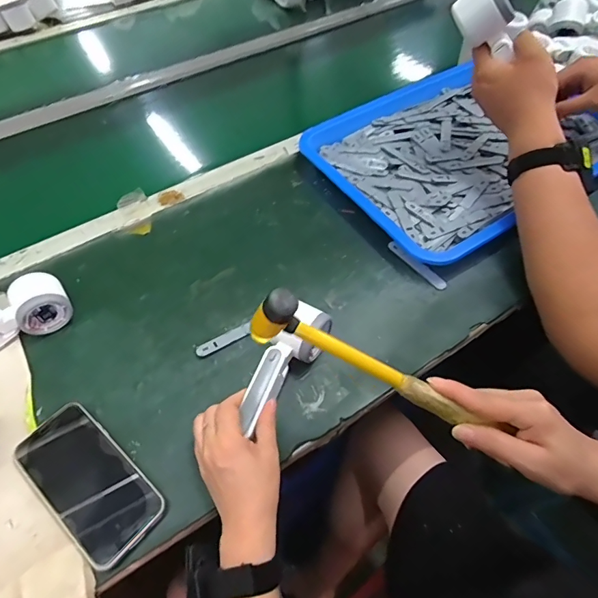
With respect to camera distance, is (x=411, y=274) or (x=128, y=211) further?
(x=128, y=211)

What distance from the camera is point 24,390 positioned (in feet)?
1.600

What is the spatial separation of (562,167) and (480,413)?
0.334 m

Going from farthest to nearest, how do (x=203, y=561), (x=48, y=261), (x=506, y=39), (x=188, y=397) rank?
(x=48, y=261), (x=506, y=39), (x=188, y=397), (x=203, y=561)

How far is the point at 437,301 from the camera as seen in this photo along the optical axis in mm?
541

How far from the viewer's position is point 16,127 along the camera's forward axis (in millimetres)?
822

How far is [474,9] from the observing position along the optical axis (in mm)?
516

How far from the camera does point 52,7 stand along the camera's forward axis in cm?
105.4

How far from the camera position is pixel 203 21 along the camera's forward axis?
4.118 ft

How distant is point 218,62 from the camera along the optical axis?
971 mm

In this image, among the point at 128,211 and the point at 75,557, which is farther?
the point at 128,211

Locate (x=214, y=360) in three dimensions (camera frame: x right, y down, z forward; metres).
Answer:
(-0.098, 0.071, 0.499)

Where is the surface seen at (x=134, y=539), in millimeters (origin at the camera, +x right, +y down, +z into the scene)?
(-150, 220, 392)

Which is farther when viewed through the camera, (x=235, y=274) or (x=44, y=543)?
(x=235, y=274)

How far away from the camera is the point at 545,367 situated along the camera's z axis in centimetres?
62.3

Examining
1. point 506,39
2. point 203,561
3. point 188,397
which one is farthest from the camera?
point 506,39

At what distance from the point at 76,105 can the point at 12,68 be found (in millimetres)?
321

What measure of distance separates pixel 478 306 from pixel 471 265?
6.0cm

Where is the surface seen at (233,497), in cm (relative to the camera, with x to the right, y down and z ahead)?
(-5.6, 17.1, 37.0)

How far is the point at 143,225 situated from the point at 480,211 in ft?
1.576

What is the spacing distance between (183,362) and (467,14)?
54.2cm

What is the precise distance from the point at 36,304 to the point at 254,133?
66.39 inches

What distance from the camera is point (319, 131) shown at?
70.0 centimetres
